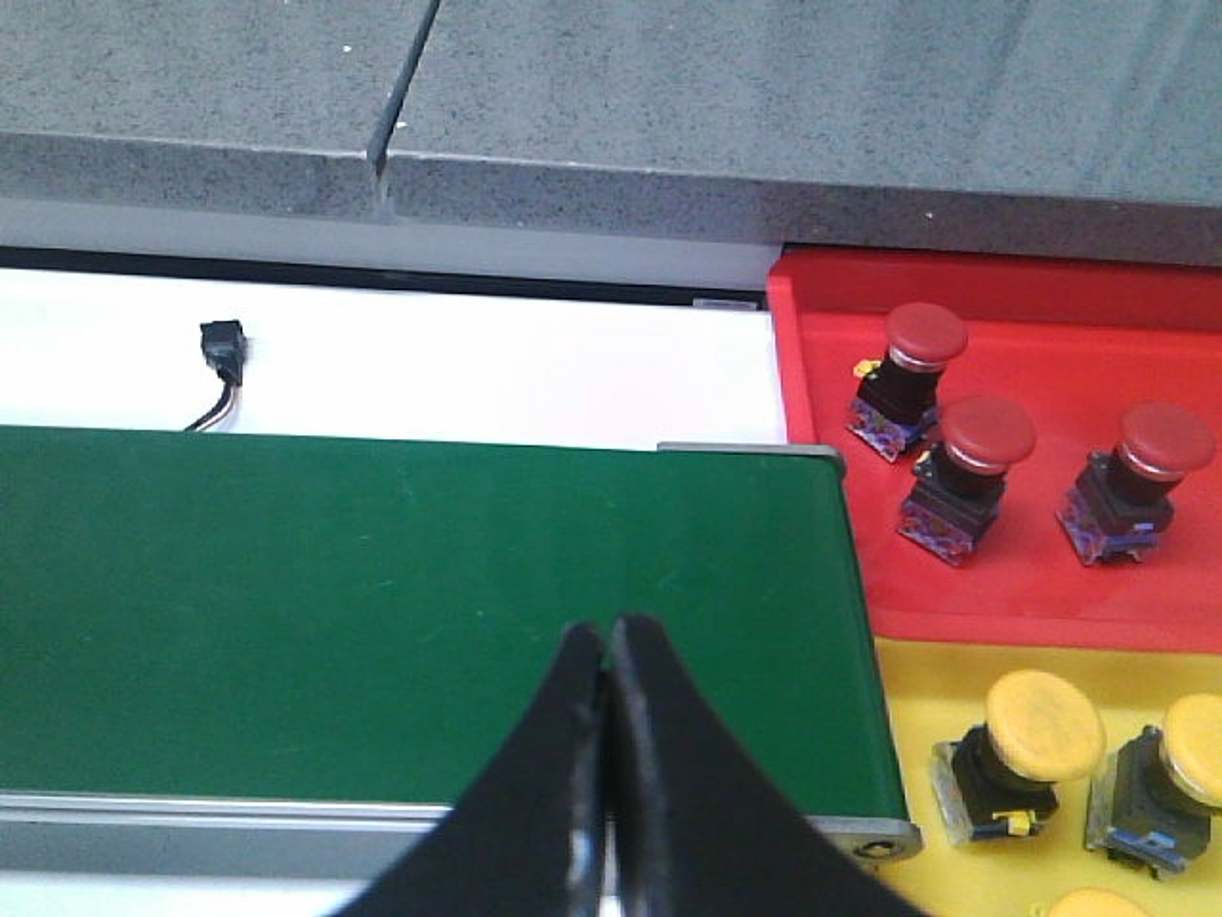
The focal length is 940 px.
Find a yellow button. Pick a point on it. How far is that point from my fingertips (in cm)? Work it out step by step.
Where the fingertips would meet: pixel (628, 694), depth ≈ 11.7 cm
Yellow button: pixel (1045, 726), depth ≈ 30.6 cm
Forward = object depth − fingertip depth = 30.6 − 11.7 = 18.9 cm
Right of the fingertips ≈ 13.9 cm
Down from the fingertips ≈ 6.2 cm
Total distance = √(forward² + right² + down²) = √(18.9² + 13.9² + 6.2²) = 24.3 cm
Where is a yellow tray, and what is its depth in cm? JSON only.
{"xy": [936, 682], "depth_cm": 38.9}
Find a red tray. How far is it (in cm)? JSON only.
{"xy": [1075, 339], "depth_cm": 54.6}
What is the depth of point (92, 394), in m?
0.492
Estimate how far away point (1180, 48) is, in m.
0.601
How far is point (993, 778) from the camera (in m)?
0.325
